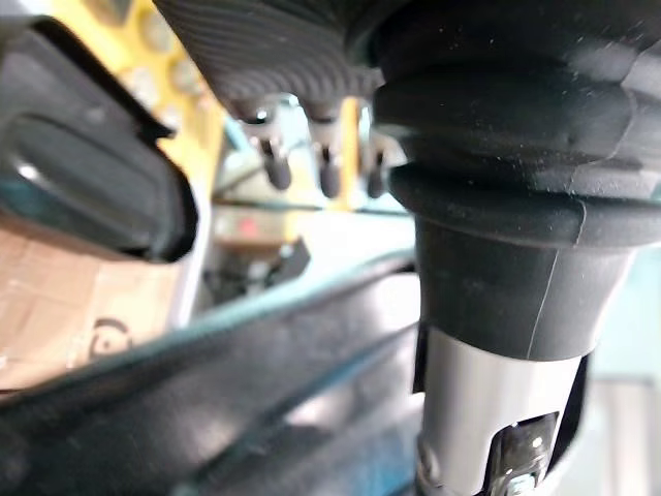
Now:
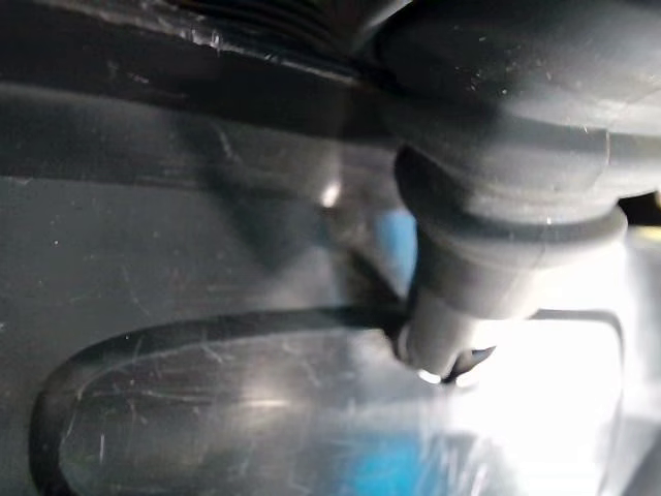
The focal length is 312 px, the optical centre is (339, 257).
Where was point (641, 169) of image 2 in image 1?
out of view
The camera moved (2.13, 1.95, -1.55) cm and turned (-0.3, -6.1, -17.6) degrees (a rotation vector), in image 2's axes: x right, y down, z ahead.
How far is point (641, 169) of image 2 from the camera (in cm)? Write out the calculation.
Same point in image 1: out of view, so can't triangulate
Depth ≈ 6.1 cm
